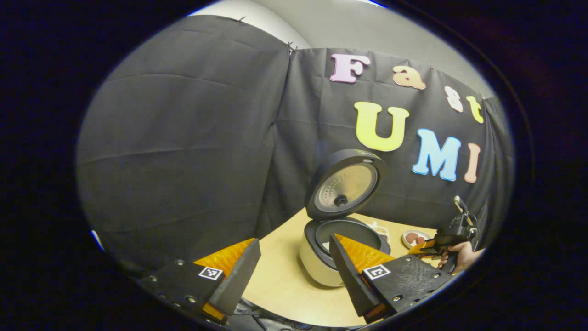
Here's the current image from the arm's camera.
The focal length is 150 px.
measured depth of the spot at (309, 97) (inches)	37.3
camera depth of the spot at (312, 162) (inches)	39.3
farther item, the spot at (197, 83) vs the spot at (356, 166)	spot at (197, 83)
